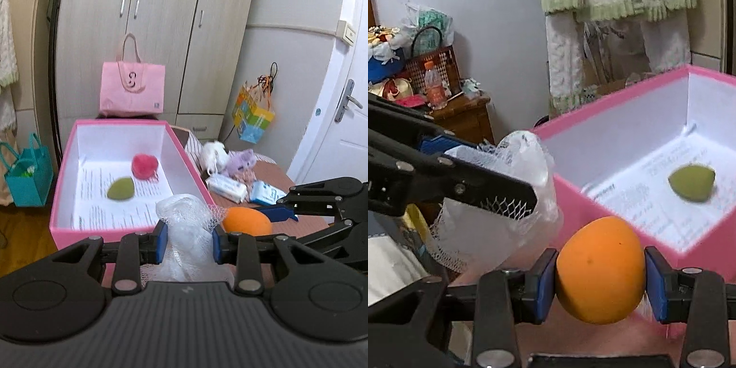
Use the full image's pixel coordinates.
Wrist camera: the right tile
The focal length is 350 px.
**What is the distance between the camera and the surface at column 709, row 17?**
110.7 cm

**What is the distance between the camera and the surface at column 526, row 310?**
10.1 cm

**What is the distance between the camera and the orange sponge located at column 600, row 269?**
11.9 cm

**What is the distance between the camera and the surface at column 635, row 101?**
40.6 cm

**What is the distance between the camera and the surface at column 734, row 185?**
38.5 cm

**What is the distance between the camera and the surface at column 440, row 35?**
127.5 cm

